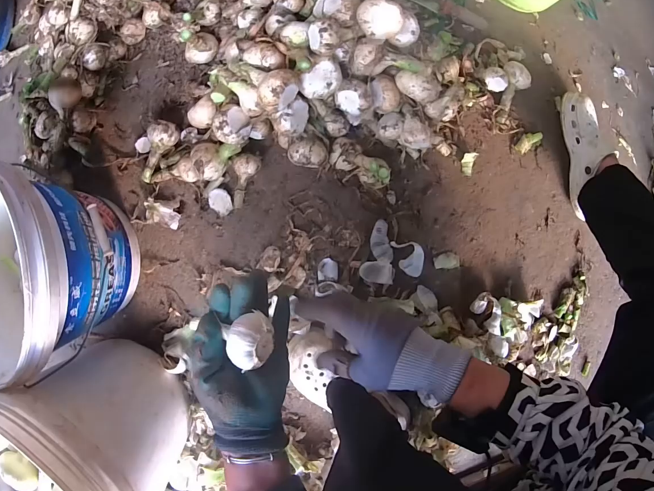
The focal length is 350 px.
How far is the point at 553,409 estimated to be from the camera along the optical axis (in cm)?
24.6

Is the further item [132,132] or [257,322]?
[132,132]

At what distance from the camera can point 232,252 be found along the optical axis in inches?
22.26

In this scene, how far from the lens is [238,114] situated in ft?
1.524

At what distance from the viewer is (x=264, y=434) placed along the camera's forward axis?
0.298m

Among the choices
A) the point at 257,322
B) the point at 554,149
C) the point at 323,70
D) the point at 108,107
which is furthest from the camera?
the point at 554,149

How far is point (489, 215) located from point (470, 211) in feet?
0.136

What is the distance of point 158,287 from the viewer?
56.0 centimetres

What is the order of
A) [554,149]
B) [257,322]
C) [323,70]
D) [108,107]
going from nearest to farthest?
1. [257,322]
2. [323,70]
3. [108,107]
4. [554,149]

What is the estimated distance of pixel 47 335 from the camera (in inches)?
11.03

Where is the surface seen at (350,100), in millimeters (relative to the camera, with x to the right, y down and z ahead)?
(36, -209, 476)

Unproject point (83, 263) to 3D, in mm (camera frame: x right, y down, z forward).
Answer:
(-308, 21, 367)

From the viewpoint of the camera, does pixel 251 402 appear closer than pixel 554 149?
Yes

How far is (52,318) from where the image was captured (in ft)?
0.934

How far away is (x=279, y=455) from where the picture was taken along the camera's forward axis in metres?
0.301

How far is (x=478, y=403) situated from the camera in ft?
0.915

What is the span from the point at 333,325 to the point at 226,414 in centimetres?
13.4

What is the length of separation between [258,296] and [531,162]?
586mm

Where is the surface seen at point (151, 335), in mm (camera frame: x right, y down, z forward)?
(-314, 160, 559)

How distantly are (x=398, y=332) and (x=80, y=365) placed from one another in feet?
1.416

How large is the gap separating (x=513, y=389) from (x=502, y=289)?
36.9 cm

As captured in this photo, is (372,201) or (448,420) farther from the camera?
(372,201)

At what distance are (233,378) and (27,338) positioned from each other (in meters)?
0.226
